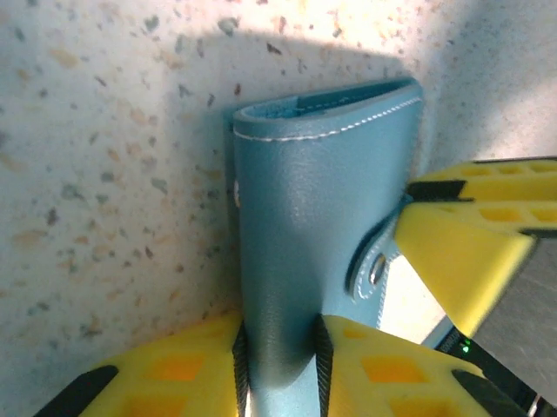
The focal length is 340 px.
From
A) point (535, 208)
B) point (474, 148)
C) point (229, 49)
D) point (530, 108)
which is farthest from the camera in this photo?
point (530, 108)

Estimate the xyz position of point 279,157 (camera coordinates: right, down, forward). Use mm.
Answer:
(0, -9, 64)

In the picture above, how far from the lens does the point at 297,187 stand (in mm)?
68

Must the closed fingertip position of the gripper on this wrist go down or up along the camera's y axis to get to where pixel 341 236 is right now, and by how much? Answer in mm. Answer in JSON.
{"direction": "up", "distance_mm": 27}

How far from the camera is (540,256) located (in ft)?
0.274

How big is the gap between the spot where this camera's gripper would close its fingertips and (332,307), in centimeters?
1.6

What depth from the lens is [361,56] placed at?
0.300ft

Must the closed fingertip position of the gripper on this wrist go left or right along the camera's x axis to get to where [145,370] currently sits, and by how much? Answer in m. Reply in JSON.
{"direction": "left", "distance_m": 0.026}

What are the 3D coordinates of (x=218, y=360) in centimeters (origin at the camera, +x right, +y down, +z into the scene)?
(-1.2, 3.0, 6.7)

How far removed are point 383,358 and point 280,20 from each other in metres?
0.073

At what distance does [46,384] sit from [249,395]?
0.177 feet

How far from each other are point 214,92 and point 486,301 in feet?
0.293

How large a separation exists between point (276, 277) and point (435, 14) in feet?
0.326

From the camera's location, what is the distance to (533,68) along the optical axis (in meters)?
0.204

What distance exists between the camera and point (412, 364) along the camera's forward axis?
66 mm

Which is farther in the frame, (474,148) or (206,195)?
(474,148)

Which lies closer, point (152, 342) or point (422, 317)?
point (152, 342)

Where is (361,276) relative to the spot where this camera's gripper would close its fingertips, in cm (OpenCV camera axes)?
(2.4, -1.3, 1.0)

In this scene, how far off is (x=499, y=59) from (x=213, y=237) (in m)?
0.166

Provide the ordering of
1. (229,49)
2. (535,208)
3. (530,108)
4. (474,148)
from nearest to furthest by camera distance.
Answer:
(229,49) < (535,208) < (474,148) < (530,108)

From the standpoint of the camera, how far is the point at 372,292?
11.9 cm

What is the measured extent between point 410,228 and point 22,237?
0.336 feet

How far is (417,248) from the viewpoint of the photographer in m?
0.110

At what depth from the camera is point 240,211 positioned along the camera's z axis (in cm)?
7.1

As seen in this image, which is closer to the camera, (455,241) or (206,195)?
(206,195)

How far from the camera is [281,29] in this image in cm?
7.1

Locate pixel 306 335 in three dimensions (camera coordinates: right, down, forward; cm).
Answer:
(0.8, 3.4, 9.1)
